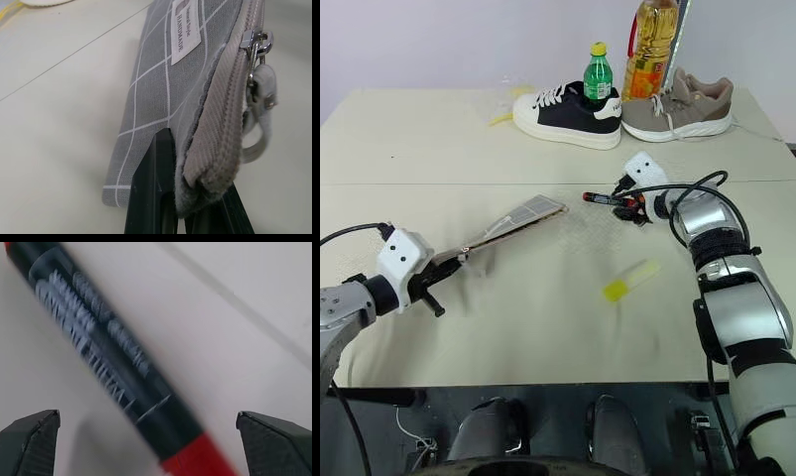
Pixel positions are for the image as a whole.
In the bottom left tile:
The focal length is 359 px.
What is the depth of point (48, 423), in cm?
9.1
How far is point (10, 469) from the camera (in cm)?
6.6
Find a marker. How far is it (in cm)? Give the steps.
Location: (127, 373)
Edges: (110, 393), (152, 363)
Size in the image = √((152 − 110)² + (393 − 363)²) = 52 px
Physical size ≈ 1.7 cm
Depth = focal length × physical size ÷ size in the image = 359 × 1.7 ÷ 52 = 11.7 cm
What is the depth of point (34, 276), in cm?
12.1
